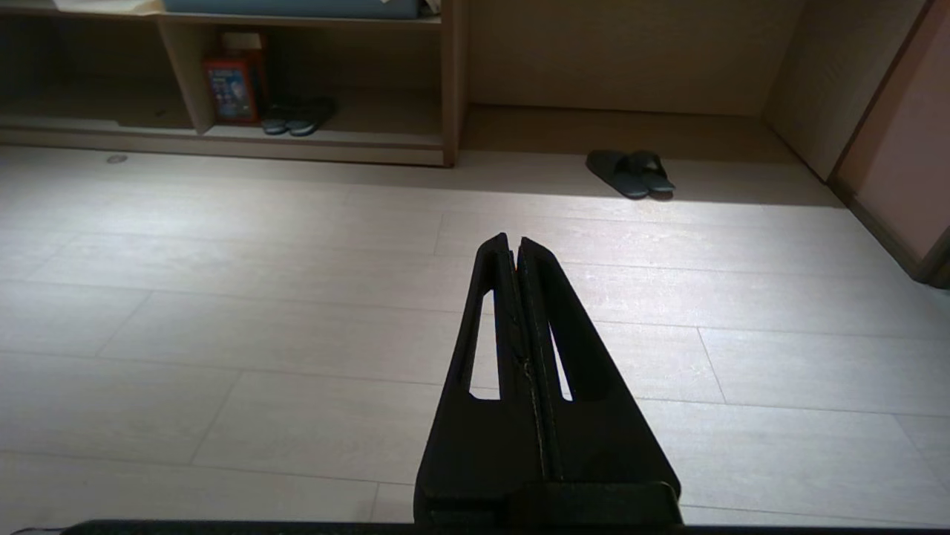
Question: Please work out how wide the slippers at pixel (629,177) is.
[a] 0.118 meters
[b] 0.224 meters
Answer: b

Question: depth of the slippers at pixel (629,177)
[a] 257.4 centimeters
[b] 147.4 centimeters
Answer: b

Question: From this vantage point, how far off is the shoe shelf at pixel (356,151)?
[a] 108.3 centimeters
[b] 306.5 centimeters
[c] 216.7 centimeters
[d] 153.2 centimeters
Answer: d

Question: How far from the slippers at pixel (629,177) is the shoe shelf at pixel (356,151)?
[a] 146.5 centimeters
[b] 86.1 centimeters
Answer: b

